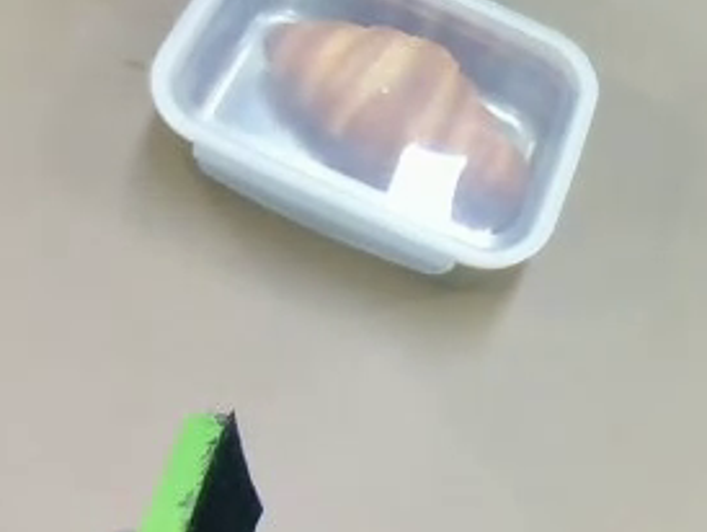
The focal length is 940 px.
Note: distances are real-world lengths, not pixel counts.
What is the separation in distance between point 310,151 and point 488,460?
0.169 m

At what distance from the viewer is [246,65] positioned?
18.75 inches

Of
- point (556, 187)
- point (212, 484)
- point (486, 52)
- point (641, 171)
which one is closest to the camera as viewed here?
point (212, 484)

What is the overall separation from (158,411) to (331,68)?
0.180m

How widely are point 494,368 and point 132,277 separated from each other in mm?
174

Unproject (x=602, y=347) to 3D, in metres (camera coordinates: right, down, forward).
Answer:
(0.121, 0.042, 0.449)

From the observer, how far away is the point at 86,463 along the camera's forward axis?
0.398 metres

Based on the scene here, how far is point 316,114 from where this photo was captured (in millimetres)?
445

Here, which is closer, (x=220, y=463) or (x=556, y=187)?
(x=220, y=463)

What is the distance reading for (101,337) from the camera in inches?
16.48

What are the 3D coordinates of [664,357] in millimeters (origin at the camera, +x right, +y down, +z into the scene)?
(154, 48, 451)

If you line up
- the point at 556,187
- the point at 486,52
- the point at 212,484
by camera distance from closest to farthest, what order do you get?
the point at 212,484
the point at 556,187
the point at 486,52

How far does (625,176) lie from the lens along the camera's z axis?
0.486 meters

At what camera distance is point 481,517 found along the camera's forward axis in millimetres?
412

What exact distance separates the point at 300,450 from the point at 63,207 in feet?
0.523

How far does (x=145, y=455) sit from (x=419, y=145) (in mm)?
190

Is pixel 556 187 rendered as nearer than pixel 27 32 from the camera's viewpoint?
Yes

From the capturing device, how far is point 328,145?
0.444 meters

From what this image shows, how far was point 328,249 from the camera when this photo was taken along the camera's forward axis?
449mm

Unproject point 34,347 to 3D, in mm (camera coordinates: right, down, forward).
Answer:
(-146, 39, 413)

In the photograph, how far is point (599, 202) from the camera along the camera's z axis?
47.7 centimetres
